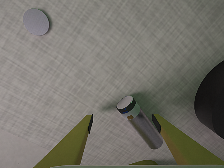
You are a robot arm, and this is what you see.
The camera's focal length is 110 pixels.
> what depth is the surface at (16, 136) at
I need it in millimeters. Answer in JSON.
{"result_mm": 134}
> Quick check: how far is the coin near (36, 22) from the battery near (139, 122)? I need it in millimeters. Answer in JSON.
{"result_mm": 134}
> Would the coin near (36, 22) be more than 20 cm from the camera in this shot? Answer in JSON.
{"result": false}
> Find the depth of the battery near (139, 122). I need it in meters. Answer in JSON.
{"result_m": 0.117}
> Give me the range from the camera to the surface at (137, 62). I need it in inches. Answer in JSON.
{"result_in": 4.7}
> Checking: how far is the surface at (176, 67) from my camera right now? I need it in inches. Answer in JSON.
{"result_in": 4.9}
